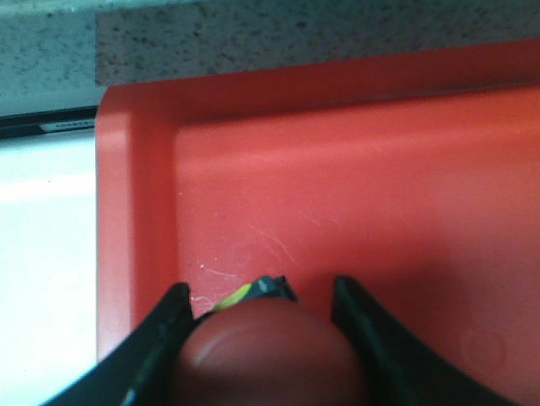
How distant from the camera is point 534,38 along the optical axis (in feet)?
0.51

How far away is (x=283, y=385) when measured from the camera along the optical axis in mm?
82

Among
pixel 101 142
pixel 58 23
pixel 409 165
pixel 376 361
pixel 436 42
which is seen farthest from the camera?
pixel 409 165

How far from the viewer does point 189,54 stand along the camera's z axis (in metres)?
0.14

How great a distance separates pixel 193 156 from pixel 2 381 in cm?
11.5

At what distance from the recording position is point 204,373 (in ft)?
0.27

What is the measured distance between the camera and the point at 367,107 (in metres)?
0.21

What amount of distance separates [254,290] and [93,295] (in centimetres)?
11.1

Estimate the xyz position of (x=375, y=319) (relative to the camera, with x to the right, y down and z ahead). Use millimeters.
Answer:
(20, 22, 92)

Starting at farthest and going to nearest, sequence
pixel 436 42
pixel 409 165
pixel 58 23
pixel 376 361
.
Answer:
pixel 409 165, pixel 436 42, pixel 58 23, pixel 376 361

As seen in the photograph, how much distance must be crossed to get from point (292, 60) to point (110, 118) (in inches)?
3.02

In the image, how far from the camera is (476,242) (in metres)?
0.20

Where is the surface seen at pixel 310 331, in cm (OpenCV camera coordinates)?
(0.7, 2.4, 8.8)

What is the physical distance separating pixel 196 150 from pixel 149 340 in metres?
0.13

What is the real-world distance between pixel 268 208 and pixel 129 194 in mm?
57

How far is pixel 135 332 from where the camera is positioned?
8.9cm

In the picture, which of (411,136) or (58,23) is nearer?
(58,23)

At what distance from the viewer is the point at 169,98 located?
7.48 inches

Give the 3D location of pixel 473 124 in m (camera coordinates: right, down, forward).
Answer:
(0.088, -0.034, 0.208)

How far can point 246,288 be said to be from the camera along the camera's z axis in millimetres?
108

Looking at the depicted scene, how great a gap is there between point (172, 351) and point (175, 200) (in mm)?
118

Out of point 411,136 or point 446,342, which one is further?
point 411,136

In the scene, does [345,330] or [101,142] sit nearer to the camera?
[345,330]
